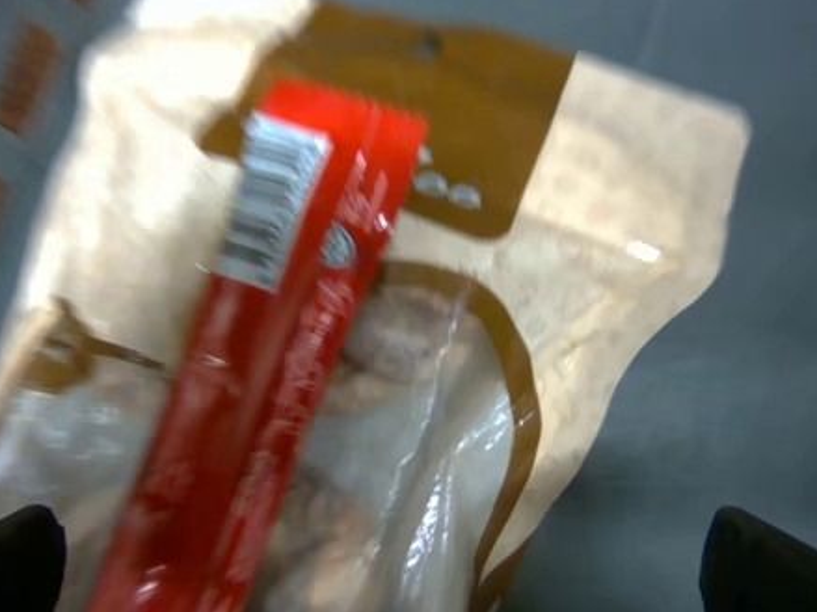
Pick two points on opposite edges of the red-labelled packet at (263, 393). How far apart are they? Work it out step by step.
Physical span ≈ 2.6 cm
Opposite edges: (183, 366), (313, 410)
Apparent span = sqrt((313 - 183)^2 + (410 - 366)^2) = 137 px
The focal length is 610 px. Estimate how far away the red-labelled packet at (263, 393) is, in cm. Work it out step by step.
Distance = focal length * physical span / apparent span = 610 * 2.6 / 137 = 11.6 cm
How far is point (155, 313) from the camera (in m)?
0.131
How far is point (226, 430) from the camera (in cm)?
11.2
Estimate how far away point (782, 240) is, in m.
0.135
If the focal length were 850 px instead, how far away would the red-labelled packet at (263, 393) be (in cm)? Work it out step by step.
Distance = focal length * physical span / apparent span = 850 * 2.6 / 137 = 16.1 cm
